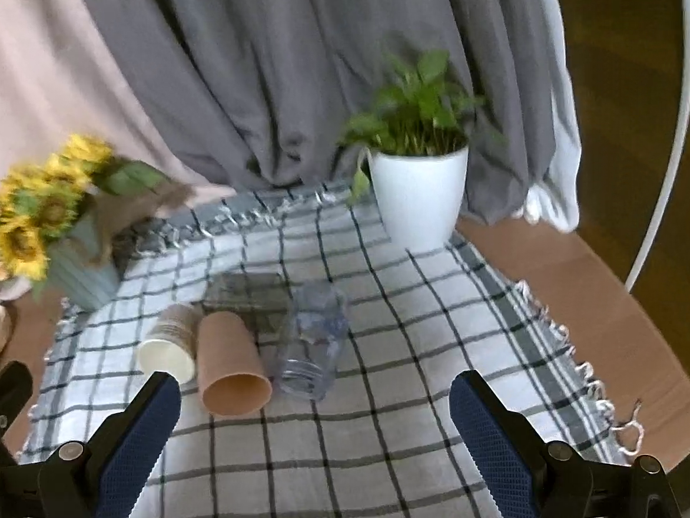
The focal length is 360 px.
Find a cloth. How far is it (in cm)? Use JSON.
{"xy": [248, 3], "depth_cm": 41.7}
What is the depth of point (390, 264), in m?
0.507
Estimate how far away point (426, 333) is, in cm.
40.6
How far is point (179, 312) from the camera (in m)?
0.431
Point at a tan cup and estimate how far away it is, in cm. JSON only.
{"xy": [245, 392], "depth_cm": 37.6}
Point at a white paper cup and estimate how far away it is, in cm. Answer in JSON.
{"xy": [169, 347], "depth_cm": 37.9}
